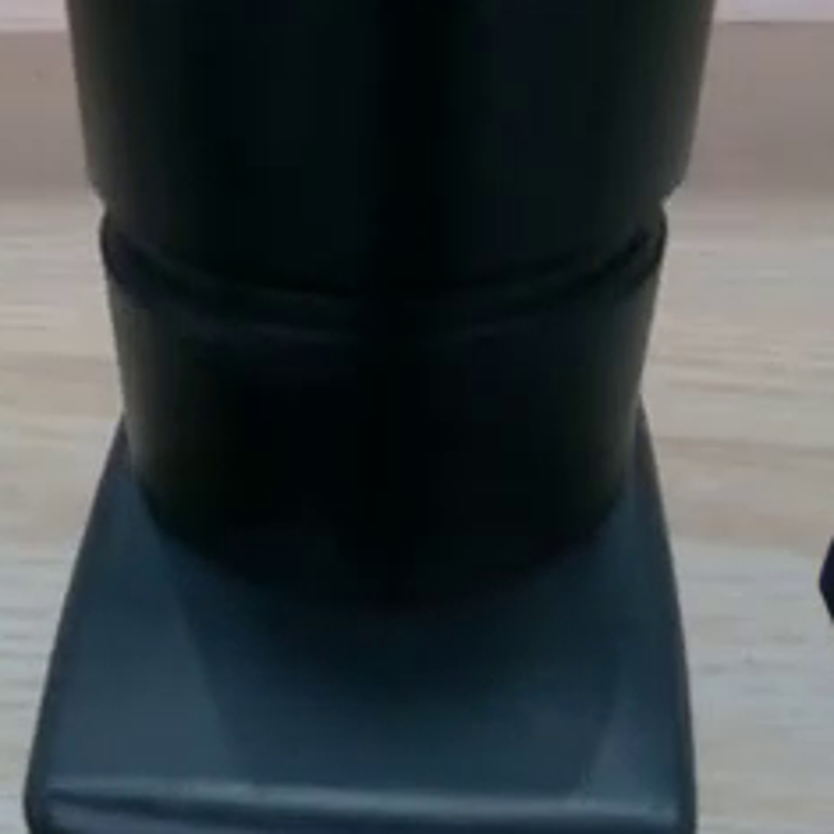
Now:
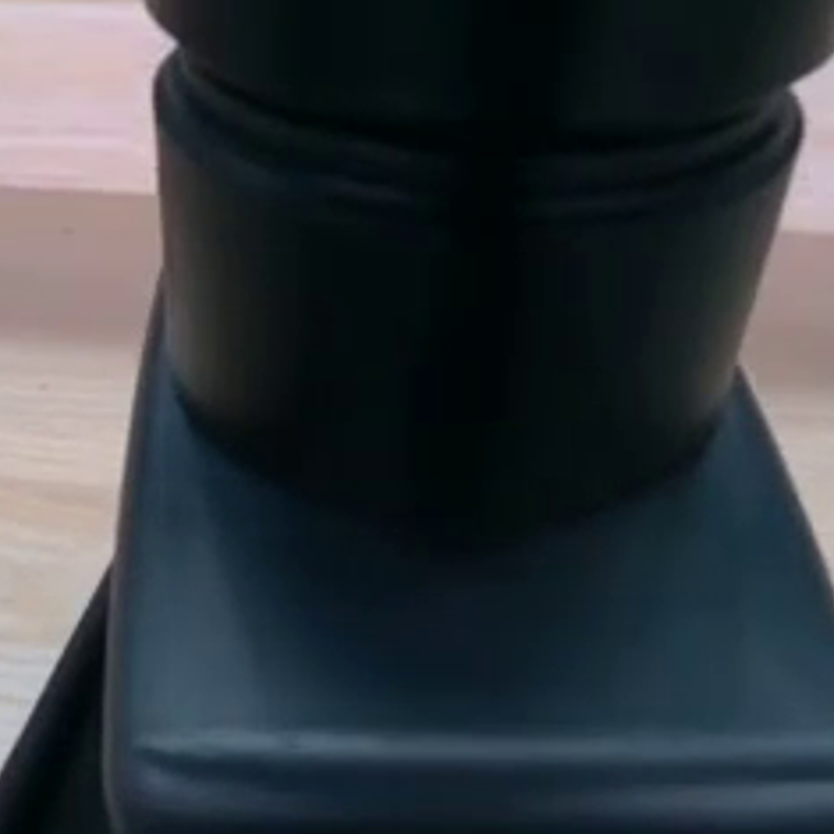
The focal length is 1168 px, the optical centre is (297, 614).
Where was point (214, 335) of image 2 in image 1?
on the gripper
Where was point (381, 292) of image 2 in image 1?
on the gripper
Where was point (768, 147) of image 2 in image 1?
on the gripper
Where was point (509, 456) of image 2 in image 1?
on the gripper
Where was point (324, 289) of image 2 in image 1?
on the gripper
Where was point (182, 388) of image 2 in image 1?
on the gripper
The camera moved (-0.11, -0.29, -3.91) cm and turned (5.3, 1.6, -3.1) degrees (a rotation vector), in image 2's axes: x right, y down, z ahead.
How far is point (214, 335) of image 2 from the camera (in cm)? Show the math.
Same point in image 1: it moves with the camera, so can't triangulate
Estimated depth: about 6.6 cm
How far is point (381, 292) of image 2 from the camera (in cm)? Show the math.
Same point in image 1: it moves with the camera, so can't triangulate
Estimated depth: about 5.9 cm
